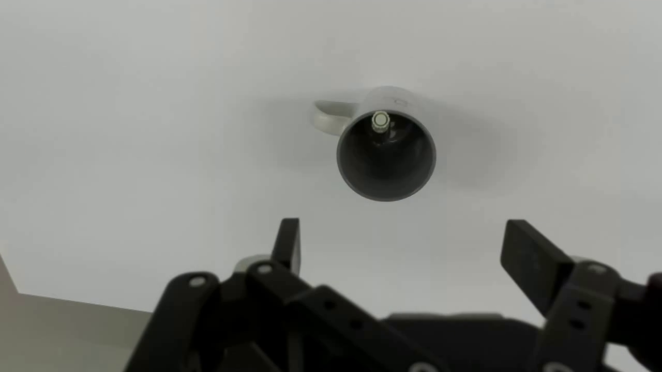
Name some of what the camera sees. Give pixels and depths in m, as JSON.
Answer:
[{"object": "mug", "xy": [386, 181], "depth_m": 0.368}]

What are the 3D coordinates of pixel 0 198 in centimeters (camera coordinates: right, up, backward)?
(-50.2, -1.6, -57.3)

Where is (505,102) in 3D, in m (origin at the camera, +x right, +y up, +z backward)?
(0.183, 0.092, -0.405)

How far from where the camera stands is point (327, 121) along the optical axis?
34.2 cm

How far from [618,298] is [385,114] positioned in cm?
21.0

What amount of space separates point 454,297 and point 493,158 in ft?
0.709

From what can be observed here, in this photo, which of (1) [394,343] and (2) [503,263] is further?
(2) [503,263]

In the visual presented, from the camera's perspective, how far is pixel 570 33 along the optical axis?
14.44 inches

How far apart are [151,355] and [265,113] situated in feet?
1.278

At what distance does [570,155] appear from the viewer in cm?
42.1

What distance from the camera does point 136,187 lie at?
0.526 metres

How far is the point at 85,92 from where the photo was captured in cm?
46.9

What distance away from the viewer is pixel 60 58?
1.482 ft

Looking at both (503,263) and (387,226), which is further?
(387,226)

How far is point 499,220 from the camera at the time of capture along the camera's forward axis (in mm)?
472

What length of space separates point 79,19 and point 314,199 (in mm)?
337

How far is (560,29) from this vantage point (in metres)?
0.366

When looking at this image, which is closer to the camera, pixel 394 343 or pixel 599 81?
pixel 394 343
